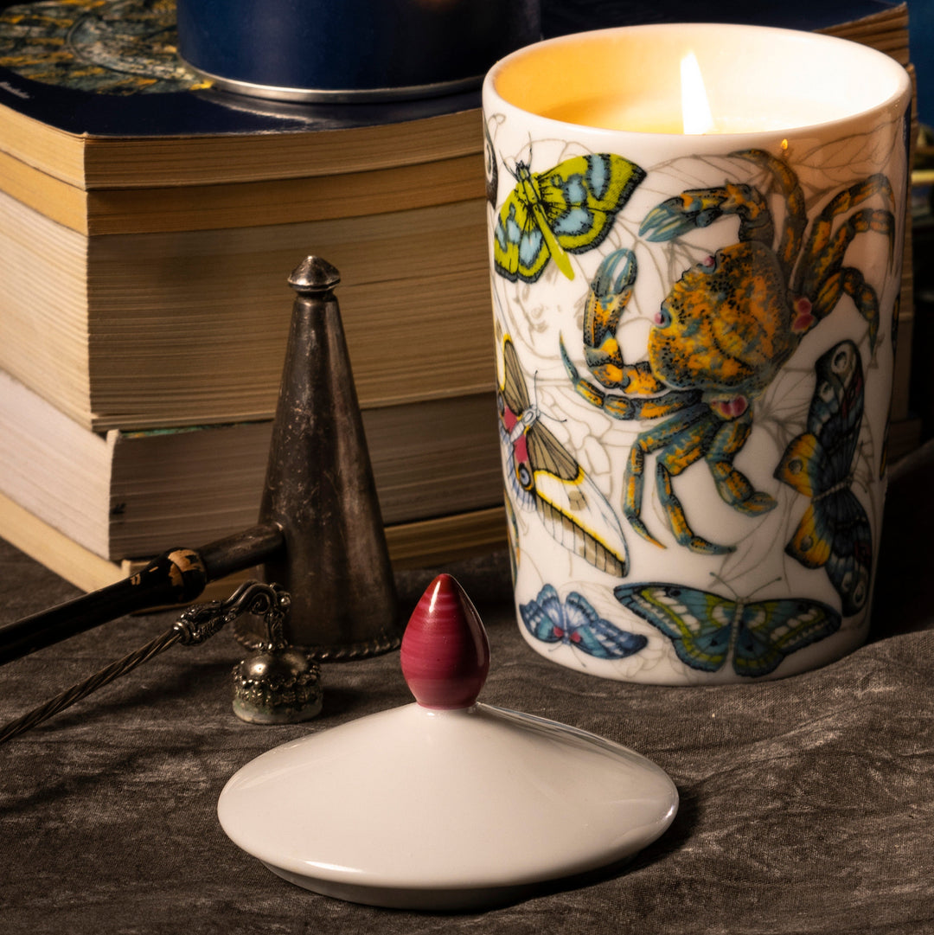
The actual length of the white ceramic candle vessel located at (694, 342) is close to 132 millimetres.
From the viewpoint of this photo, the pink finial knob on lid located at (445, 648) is 412 millimetres away.
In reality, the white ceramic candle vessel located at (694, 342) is 79 millimetres wide.
